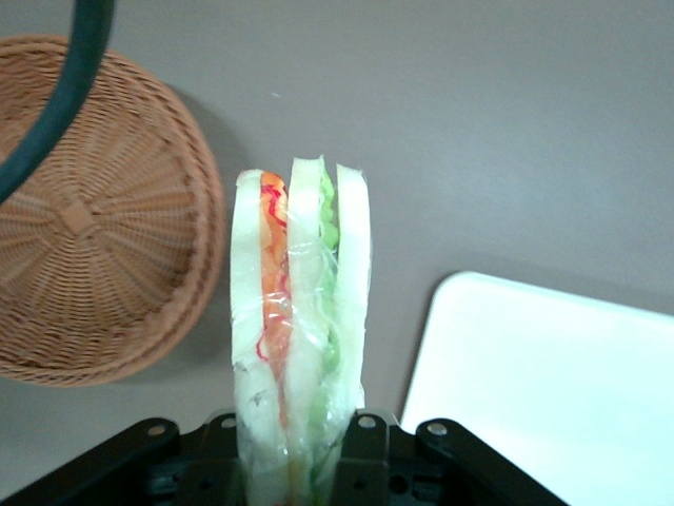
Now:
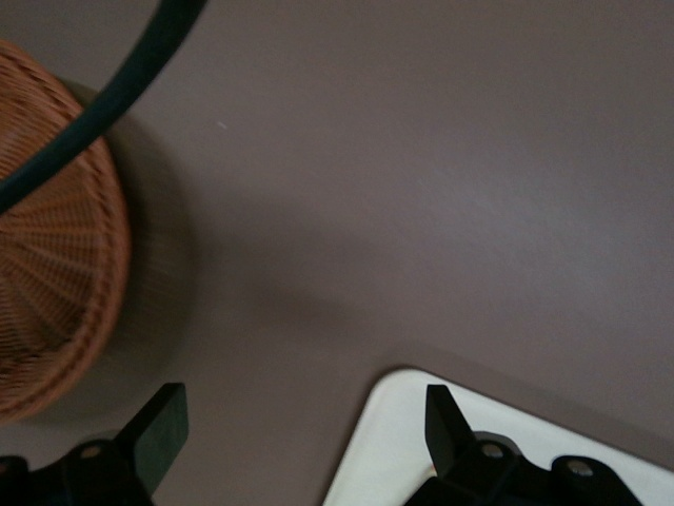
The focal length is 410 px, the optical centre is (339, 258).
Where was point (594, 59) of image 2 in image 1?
out of view
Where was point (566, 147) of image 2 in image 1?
[559, 70]
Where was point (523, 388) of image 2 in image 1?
[555, 273]
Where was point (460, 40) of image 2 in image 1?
out of view
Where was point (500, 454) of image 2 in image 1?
on the gripper
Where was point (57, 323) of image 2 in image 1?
[158, 286]
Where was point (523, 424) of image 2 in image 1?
[560, 303]
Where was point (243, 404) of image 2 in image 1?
hidden
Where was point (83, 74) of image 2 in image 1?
[149, 68]
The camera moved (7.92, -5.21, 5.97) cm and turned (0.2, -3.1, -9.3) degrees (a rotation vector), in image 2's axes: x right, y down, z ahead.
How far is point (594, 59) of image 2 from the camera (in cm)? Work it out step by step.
Same point in image 1: out of view, so can't triangulate
Depth by eye ≈ 29.5 cm
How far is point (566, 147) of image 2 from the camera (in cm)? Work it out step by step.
Same point in image 1: (559, 70)
Lens distortion: small
Without the rotation = (559, 70) rotated by (-0.2, 3.1, 9.3) degrees = (617, 107)
Parallax in x = 617 - 566 = 51 px
Pixels from centre = 617 - 339 = 278 px
Depth = (focal length × move right - pixels from centre × move ahead) / parallax = (410 × 7.92 - 278 × 5.97) / 51 = (3247.2 - 1659.66) / 51 = 1587.54 / 51 = 31.1 cm
